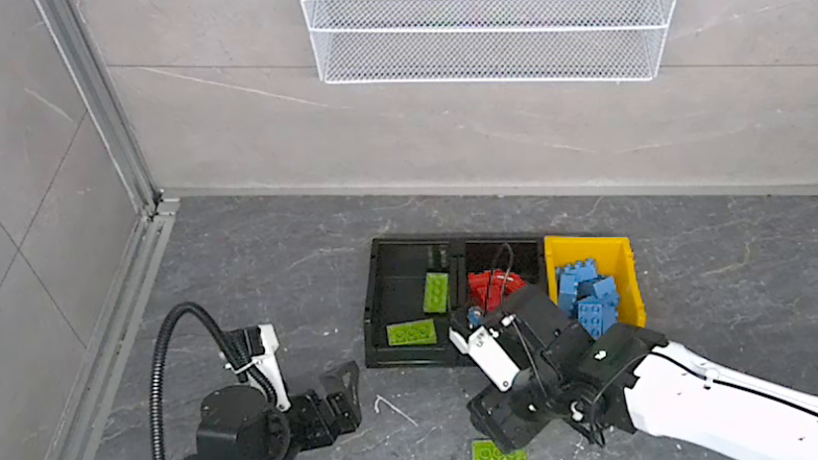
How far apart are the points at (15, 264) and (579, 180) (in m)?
0.814
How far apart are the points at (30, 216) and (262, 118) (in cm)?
34.2
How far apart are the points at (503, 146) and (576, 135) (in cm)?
11.6
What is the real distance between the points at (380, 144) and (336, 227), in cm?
14.8
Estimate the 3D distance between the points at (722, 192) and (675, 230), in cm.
11.6
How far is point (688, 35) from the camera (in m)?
1.052
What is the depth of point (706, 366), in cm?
58.3
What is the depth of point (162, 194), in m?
1.262
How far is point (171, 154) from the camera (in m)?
1.208
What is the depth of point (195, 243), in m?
1.172
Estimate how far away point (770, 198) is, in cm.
123.9
